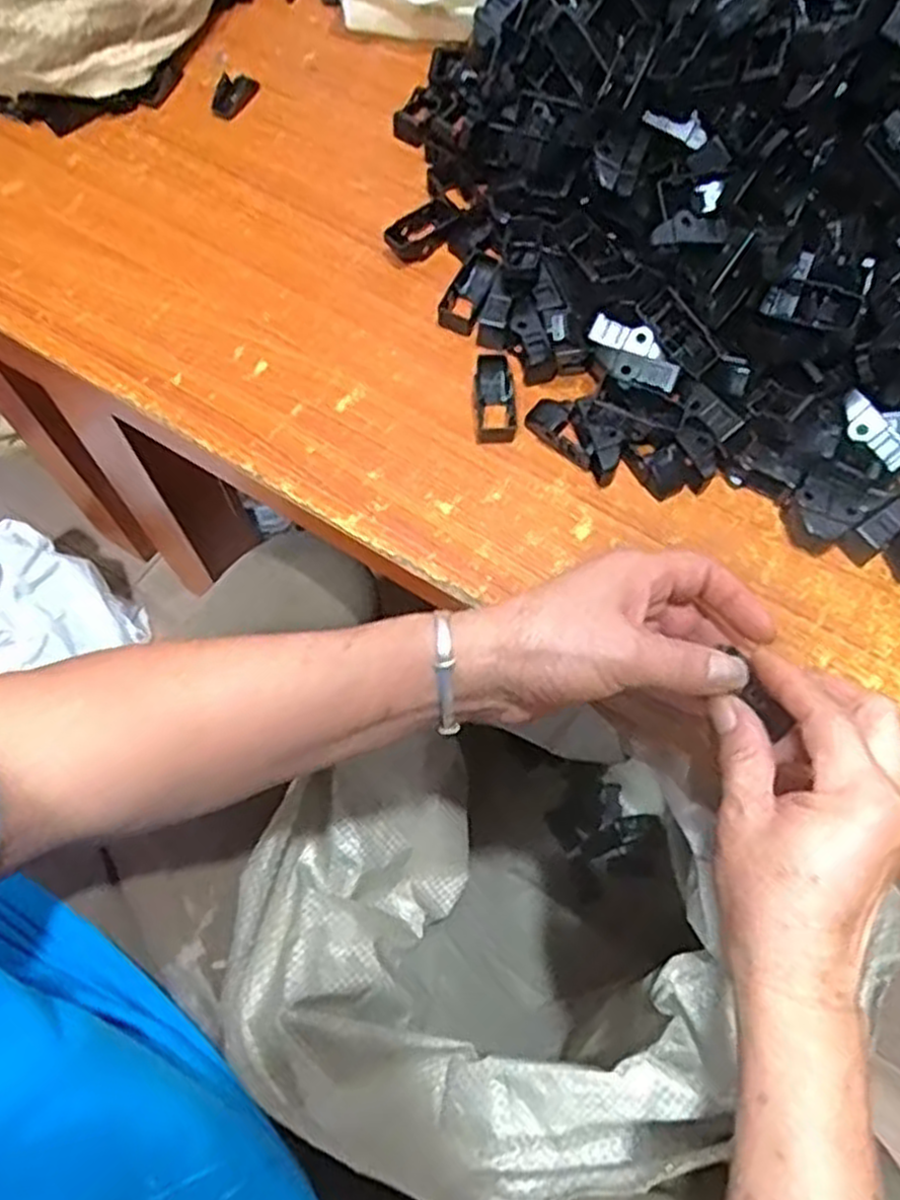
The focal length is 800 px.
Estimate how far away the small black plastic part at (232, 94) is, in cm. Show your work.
Endpoints: (244, 74), (221, 119)
Actual size ≈ 3.5 cm
Size in pixels = √((244 − 221)² + (119 − 74)²) = 51 px
Distance = focal length × actual size / size in pixels = 800 × 3.5 / 51 = 54.9 cm
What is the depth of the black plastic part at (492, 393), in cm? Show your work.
Endpoints: (490, 353), (497, 443)
Actual size ≈ 5.2 cm
Size in pixels = √((497 − 490)² + (443 − 353)²) = 90 px
Distance = focal length × actual size / size in pixels = 800 × 5.2 / 90 = 46.2 cm
